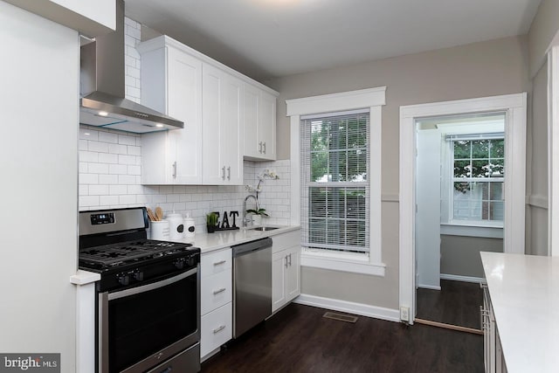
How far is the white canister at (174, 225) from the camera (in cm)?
285.5
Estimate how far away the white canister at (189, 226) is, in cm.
296.5
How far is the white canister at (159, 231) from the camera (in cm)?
275.6
